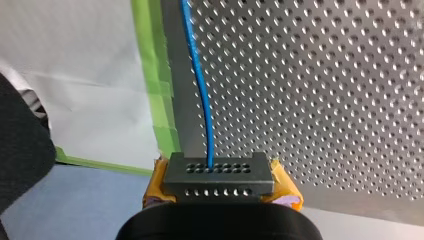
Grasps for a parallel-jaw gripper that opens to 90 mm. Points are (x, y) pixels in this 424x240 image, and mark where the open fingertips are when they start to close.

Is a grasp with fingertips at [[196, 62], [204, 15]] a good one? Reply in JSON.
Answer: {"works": true}

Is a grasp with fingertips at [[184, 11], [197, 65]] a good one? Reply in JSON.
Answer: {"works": true}

